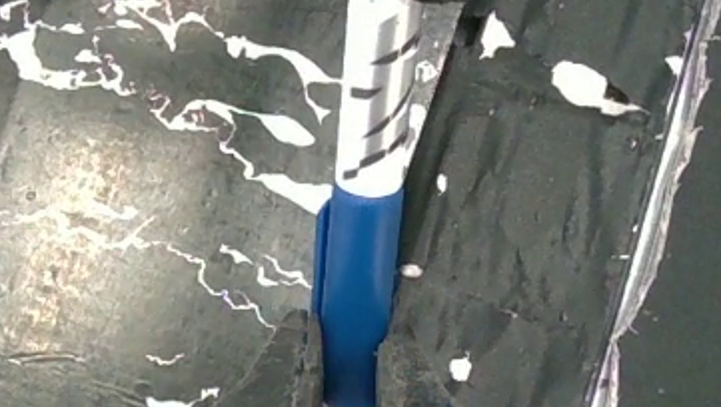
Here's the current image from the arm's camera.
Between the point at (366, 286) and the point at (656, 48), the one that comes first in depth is the point at (366, 286).
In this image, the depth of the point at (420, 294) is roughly 0.240 m.
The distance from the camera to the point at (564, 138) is 0.253 m.
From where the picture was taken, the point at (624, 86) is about 0.257 m away.
